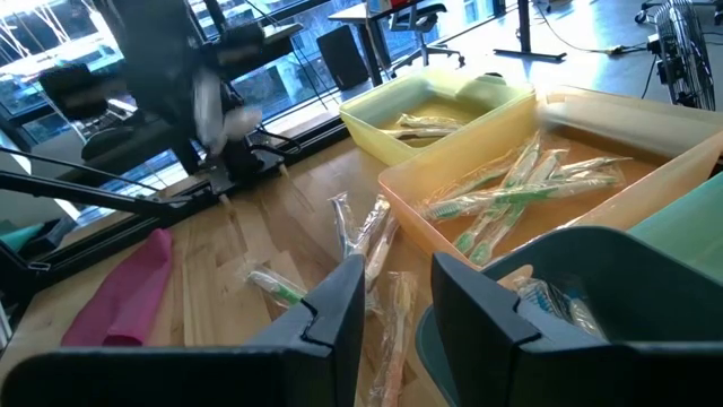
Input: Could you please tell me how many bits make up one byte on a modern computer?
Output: Eight bits
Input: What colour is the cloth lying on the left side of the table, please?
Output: Dark pink
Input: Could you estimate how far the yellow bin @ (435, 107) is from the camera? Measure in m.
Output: Around 0.631 meters.
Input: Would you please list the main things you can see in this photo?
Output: There are several plastic bins, wrapped toothbrushes, a cloth, a wooden table, black gripper jaws, a fan and an office chair.
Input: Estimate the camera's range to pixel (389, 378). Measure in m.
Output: Roughly 0.272 meters from the viewpoint.
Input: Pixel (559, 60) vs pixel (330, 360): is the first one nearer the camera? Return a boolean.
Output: False
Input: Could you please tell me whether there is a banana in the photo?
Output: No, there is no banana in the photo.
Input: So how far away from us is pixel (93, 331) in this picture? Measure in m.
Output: Approximately 0.415 meters.
